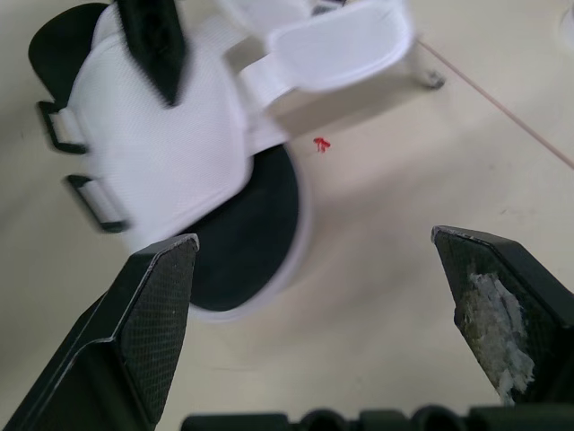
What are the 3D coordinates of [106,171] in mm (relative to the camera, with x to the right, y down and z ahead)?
(-97, -25, 184)

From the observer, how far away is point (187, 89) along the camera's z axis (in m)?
0.18

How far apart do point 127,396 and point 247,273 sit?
4.57 inches

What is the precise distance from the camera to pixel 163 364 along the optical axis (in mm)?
75

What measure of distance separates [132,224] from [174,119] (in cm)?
5.8

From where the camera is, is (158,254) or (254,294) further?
(254,294)

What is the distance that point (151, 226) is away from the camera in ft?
0.59

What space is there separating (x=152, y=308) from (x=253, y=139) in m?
0.13

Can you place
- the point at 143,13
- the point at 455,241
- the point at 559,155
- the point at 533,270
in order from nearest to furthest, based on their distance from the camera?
the point at 533,270 < the point at 455,241 < the point at 143,13 < the point at 559,155

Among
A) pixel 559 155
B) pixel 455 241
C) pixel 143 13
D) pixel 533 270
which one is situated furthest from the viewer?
pixel 559 155

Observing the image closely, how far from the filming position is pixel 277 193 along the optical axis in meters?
0.19

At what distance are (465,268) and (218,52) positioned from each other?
6.56 inches

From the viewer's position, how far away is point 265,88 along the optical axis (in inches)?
7.42

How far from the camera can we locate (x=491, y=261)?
73mm

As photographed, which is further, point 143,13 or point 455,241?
point 143,13

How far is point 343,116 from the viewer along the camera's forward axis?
0.883 ft

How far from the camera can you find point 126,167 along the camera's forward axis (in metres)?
0.18

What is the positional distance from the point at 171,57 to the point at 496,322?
0.582 feet

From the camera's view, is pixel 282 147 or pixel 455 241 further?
pixel 282 147

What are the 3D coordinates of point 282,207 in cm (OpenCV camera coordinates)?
(-0.3, -0.5, 18.7)

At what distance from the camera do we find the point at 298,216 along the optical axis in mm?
186

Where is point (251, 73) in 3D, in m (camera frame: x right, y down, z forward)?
(-0.020, -0.079, 0.191)
